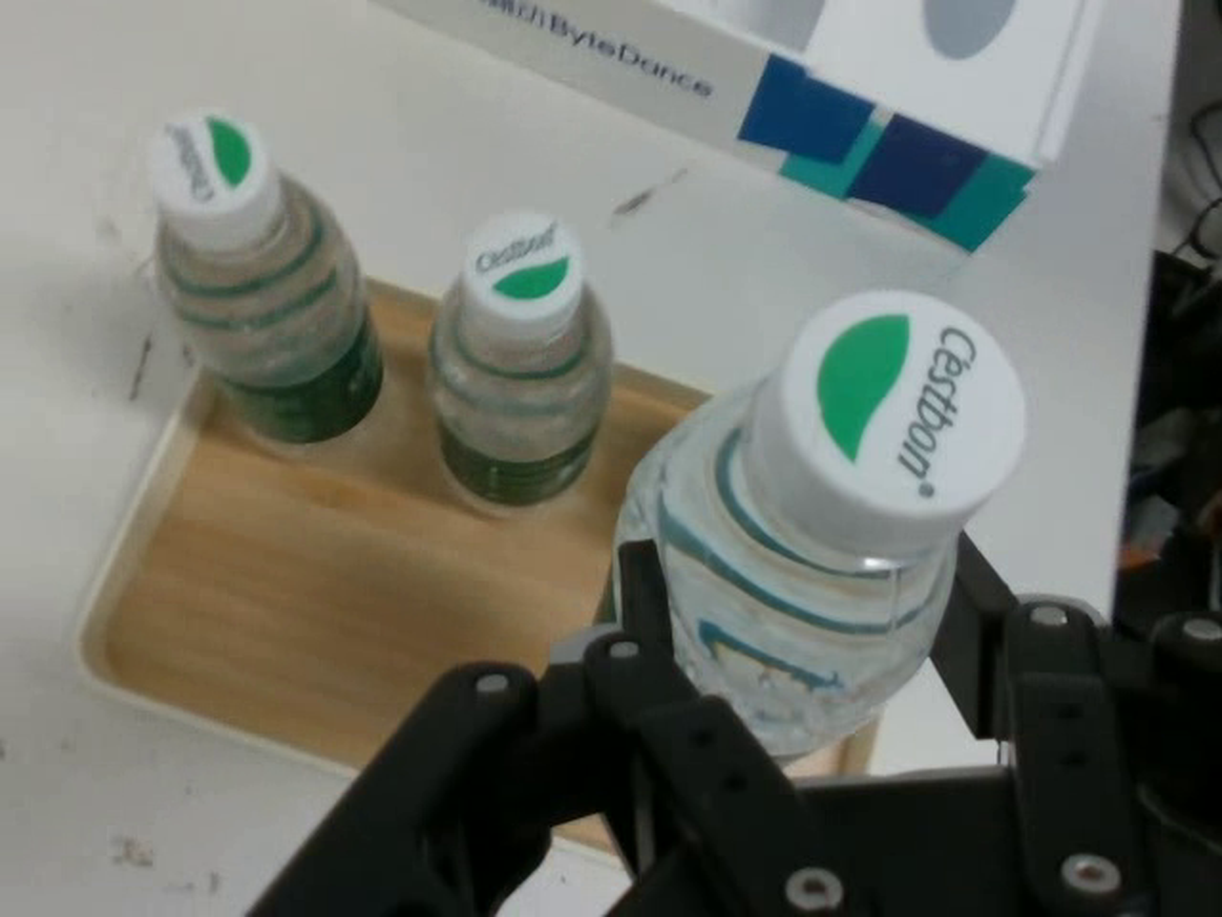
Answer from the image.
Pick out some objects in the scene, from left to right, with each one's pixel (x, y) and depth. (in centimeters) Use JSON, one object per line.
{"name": "wooden tray", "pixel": [308, 604], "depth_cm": 45.6}
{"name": "white cardboard box", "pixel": [940, 115], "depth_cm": 47.2}

